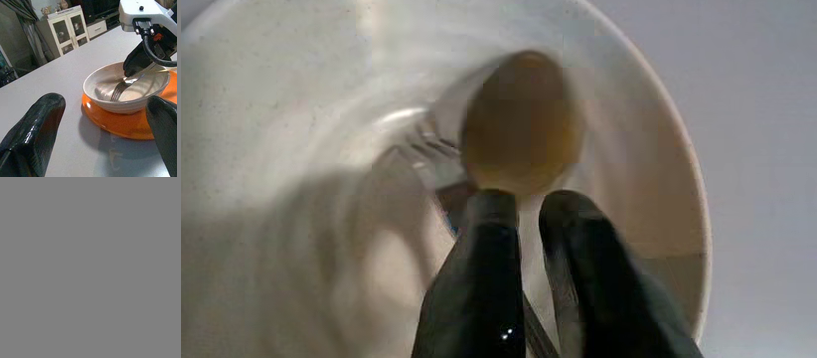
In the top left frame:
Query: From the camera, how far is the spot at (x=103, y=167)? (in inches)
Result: 8 inches
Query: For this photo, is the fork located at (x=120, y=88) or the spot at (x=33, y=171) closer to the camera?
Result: the spot at (x=33, y=171)
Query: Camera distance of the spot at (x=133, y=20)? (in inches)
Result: 7 inches
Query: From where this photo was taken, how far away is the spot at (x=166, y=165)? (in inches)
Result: 3 inches
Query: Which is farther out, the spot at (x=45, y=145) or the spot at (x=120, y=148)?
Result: the spot at (x=120, y=148)
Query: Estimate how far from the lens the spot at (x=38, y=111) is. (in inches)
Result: 3 inches
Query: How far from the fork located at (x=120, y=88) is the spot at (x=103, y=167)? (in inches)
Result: 6 inches
